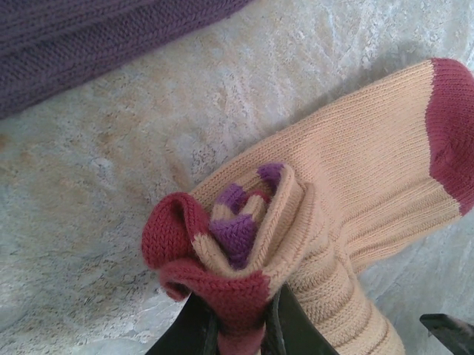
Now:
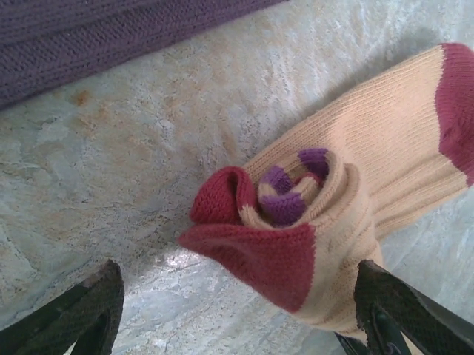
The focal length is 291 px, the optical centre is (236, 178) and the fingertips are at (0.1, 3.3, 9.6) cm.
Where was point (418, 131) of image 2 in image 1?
[406, 152]
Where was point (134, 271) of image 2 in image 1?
[80, 320]
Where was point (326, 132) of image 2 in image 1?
[295, 149]
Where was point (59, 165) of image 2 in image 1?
out of view
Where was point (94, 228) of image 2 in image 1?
[28, 281]
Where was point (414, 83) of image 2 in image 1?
[400, 99]
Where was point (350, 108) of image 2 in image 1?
[327, 123]
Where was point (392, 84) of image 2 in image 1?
[376, 99]
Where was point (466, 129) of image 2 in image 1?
[460, 151]
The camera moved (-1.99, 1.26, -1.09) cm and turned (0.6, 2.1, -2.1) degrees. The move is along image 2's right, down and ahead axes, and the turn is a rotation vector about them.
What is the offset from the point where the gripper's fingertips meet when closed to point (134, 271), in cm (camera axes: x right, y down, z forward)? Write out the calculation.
In image 1: (80, 320)
Lens distortion: small
Corrected for the turn = (80, 320) rotated by (-0.6, -2.1, 2.1) degrees = (60, 321)
Shift in x = 60 - 134 = -74 px
Pixels from centre = 60 - 236 = -176 px
Depth = (focal length × move right - pixels from centre × move ahead) / shift = (291 × (-1.99) - (-176) × (-1.09)) / (-74) = (-579.09 - 191.84) / (-74) = -770.93 / (-74) = 10.4 cm
Right of the camera = (x - centre x) × depth / focal length = (134 - 236) × 10.4 / 291 = -3.6 cm
Down from the camera = (y - centre y) × depth / focal length = (271 - 178) × 10.4 / 291 = 3.3 cm
Offset = (right, down, depth) - fingertips = (-3.6, 3.3, 10.4) - (0.1, 3.3, 9.6) = (-3.7, 0.0, 0.8) cm
If I closed now, would that point be between the fingertips? maybe
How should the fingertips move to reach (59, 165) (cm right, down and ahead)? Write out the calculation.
In image 1: out of view, so can't triangulate
Estimated depth ≈ 8.6 cm
Right of the camera = (x - centre x) × depth / focal length = (59 - 236) × 8.6 / 291 = -5.2 cm
Down from the camera = (y - centre y) × depth / focal length = (165 - 178) × 8.6 / 291 = -0.4 cm
Offset = (right, down, depth) - fingertips = (-5.2, -0.4, 8.6) - (0.1, 3.3, 9.6) = (-5.3, -3.7, -1.0) cm
If I closed now, would that point be between the fingertips? no
